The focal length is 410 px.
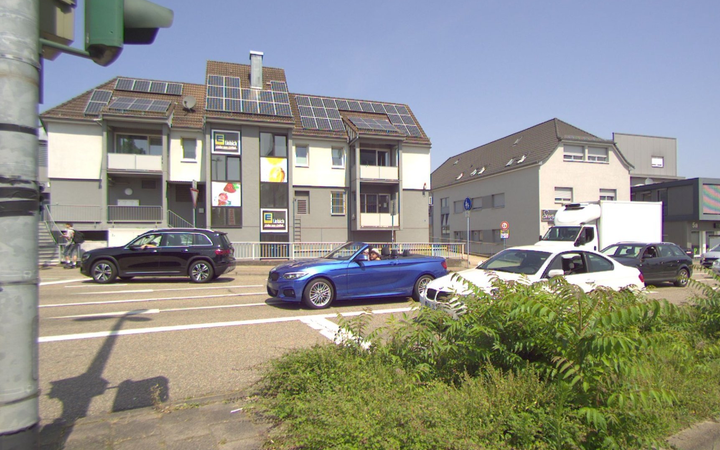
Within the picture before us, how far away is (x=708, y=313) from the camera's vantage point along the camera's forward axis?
184 inches

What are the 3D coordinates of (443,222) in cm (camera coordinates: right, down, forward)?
(974, -27, 4831)

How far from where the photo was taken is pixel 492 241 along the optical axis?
39.3 meters

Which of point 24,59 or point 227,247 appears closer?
point 24,59

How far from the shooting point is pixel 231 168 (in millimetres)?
26470

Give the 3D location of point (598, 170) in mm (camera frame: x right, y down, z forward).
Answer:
(20725, -4531, 36014)

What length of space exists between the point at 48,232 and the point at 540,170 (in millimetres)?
33884

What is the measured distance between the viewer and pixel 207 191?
77.6ft

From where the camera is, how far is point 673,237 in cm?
3951

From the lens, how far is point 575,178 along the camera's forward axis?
3515cm

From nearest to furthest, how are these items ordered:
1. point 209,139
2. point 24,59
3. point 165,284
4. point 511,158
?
point 24,59, point 165,284, point 209,139, point 511,158

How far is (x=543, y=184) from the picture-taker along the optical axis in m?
34.1

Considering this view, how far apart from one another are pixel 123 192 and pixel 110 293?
56.9ft

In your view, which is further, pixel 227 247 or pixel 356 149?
pixel 356 149

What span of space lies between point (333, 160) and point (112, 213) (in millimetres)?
13952

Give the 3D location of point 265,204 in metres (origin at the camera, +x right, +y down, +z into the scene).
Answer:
(-5.67, -1.18, 24.75)

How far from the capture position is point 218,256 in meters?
12.9

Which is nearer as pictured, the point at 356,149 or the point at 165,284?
the point at 165,284

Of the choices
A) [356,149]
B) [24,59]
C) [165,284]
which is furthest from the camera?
[356,149]

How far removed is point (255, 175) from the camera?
80.4 ft

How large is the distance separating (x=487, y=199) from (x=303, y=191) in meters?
20.2

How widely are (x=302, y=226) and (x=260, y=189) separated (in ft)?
11.8

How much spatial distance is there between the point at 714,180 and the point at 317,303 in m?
46.1
